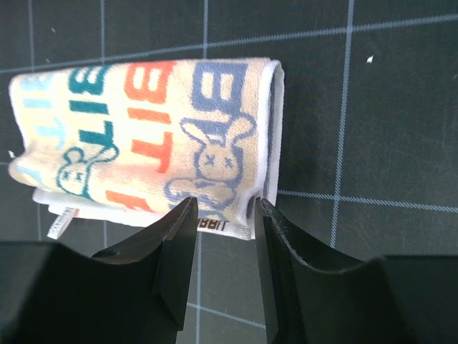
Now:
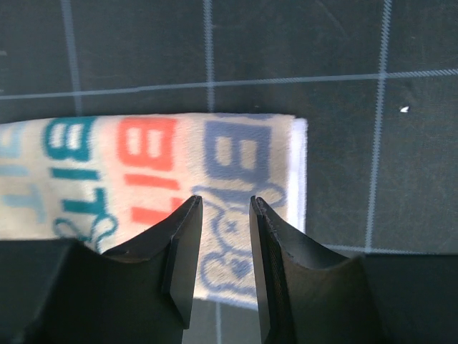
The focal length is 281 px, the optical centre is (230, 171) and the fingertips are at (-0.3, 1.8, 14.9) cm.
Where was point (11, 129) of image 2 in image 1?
[47, 72]
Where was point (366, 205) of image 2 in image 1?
[335, 152]
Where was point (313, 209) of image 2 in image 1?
[287, 157]
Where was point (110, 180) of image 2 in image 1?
[116, 114]
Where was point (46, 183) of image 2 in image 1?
[68, 116]
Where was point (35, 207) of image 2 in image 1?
[57, 137]
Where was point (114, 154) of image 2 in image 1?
[121, 89]
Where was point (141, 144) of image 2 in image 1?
[143, 80]
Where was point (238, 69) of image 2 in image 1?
[228, 32]
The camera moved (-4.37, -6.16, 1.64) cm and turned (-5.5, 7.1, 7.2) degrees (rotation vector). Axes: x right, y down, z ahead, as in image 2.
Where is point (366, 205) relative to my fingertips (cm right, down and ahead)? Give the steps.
Same point in image 1: (335, 152)
Lens distortion: small
With the camera's turn undone = (335, 152) rotated by (5.5, -7.1, -7.2) degrees = (293, 115)
Disparity in y = 115 - 205 = -90 px
Pixels from centre = 115 - 171 = -56 px
Depth = (focal length × move down - pixels from centre × move ahead) / disparity = (281 × (-6.16) - (-56) × 1.64) / (-90) = (-1730.96 - (-91.84)) / (-90) = -1639.12 / (-90) = 18.2 cm
Right of the camera = (x - centre x) × depth / focal length = (366 - 230) × 18.2 / 281 = 8.8 cm
Down from the camera = (y - centre y) × depth / focal length = (205 - 171) × 18.2 / 281 = 2.2 cm
From the fingertips = (right, down, depth) - fingertips = (8.8, 2.2, 18.2) - (-0.3, 1.8, 14.9) = (9.1, 0.4, 3.3) cm
Between the fingers? no
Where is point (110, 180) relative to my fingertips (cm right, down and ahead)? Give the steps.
Same point in image 1: (116, 114)
Lens distortion: small
With the camera's turn undone = (116, 114) rotated by (5.5, -7.1, -7.2) degrees = (61, 99)
Disparity in y = 99 - 180 = -81 px
Pixels from centre = 99 - 171 = -72 px
Depth = (focal length × move down - pixels from centre × move ahead) / disparity = (281 × (-6.16) - (-72) × 1.64) / (-81) = (-1730.96 - (-118.08)) / (-81) = -1612.88 / (-81) = 19.9 cm
Right of the camera = (x - centre x) × depth / focal length = (110 - 230) × 19.9 / 281 = -8.5 cm
Down from the camera = (y - centre y) × depth / focal length = (180 - 171) × 19.9 / 281 = 0.6 cm
From the fingertips = (right, down, depth) - fingertips = (-8.5, 0.6, 19.9) - (-0.3, 1.8, 14.9) = (-8.2, -1.2, 5.0) cm
Between the fingers? no
